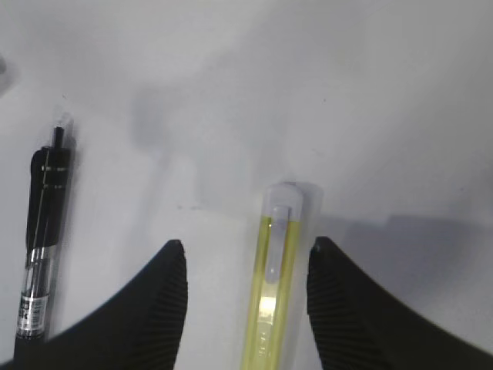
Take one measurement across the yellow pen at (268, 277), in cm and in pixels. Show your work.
Physical size ~ 1.5 cm
Edges: (254, 275), (290, 280)
Apparent size = sqrt((290 - 254)**2 + (280 - 275)**2) = 36 px
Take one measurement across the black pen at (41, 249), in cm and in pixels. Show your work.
Physical size ~ 8.9 cm
Edges: (33, 343), (52, 142)
Apparent size = sqrt((52 - 33)**2 + (343 - 142)**2) = 202 px
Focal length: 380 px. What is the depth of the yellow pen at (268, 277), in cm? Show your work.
Depth = focal length * physical size / apparent size = 380 * 1.5 / 36 = 15.8 cm
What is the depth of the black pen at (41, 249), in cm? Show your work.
Depth = focal length * physical size / apparent size = 380 * 8.9 / 202 = 16.7 cm
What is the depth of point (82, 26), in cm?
16.3
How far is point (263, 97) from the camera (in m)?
0.15
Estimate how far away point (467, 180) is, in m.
0.14
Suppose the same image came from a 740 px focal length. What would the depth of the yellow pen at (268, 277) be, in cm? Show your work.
Depth = focal length * physical size / apparent size = 740 * 1.5 / 36 = 30.8 cm
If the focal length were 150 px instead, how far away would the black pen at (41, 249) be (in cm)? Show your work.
Depth = focal length * physical size / apparent size = 150 * 8.9 / 202 = 6.6 cm
